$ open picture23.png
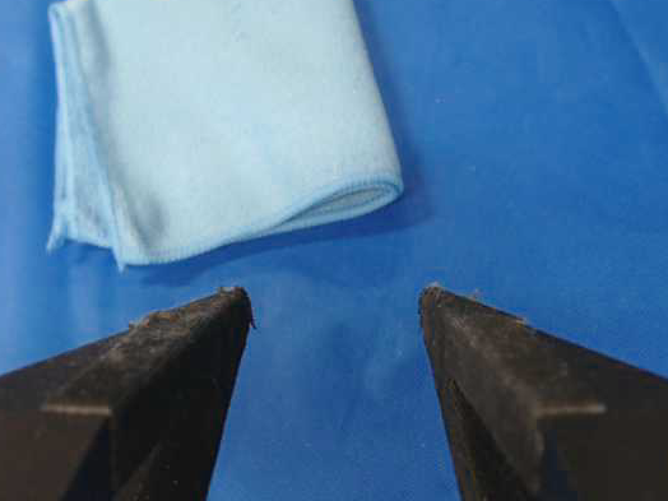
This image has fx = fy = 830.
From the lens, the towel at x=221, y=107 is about 37.7 cm away.
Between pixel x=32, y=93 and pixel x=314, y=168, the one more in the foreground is pixel x=314, y=168.
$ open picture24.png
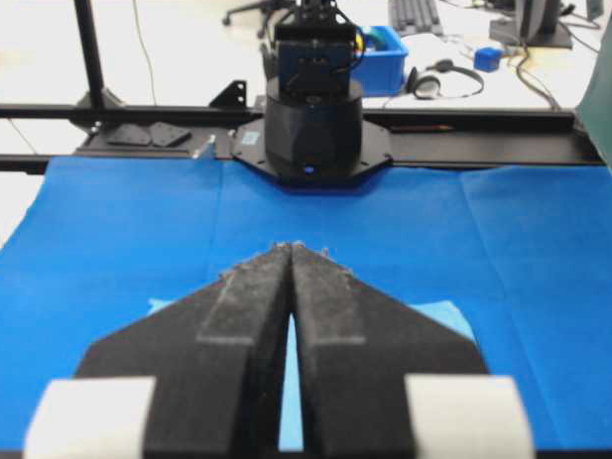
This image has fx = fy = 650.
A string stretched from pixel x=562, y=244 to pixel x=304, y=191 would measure 26.0 cm.
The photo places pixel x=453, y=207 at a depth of 66.0 cm.
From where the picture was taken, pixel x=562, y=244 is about 60.9 cm away.
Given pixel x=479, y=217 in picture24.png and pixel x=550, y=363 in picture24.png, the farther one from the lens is pixel x=479, y=217 in picture24.png.
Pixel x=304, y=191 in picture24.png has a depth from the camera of 68.1 cm.
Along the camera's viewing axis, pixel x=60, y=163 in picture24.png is 73.1 cm out.
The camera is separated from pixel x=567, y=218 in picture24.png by 64.5 cm.
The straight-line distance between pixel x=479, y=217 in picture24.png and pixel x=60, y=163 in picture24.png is 46.5 cm.
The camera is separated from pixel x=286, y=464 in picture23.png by 30.4 cm.
